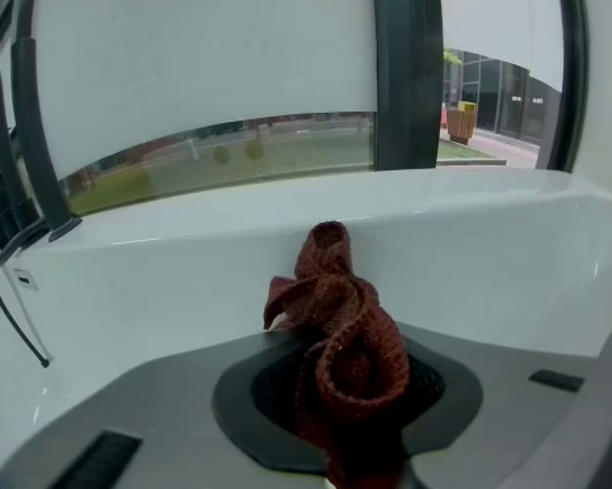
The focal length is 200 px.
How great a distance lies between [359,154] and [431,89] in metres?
0.28

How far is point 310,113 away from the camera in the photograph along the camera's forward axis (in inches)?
19.39

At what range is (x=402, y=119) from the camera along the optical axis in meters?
0.42

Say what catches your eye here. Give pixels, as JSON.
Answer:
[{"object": "bunched-up reddish-brown cloth", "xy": [342, 324]}]

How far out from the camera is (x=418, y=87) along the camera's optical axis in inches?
14.55

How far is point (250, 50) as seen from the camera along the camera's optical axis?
0.38m

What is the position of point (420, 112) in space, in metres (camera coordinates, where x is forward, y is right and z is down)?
(0.410, 0.304, -0.363)

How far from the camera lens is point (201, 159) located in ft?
1.95

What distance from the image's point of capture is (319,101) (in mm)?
460

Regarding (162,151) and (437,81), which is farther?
(162,151)

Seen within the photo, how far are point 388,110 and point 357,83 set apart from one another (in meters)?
0.12

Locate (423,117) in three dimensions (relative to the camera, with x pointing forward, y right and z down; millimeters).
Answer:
(419, 317, -353)

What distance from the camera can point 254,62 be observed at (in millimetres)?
399

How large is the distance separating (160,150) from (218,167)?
22.0 centimetres

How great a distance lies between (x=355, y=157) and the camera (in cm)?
56.6

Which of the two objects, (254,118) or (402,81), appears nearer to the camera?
(402,81)

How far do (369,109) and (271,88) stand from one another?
0.28m

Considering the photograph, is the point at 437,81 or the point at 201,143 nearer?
the point at 437,81
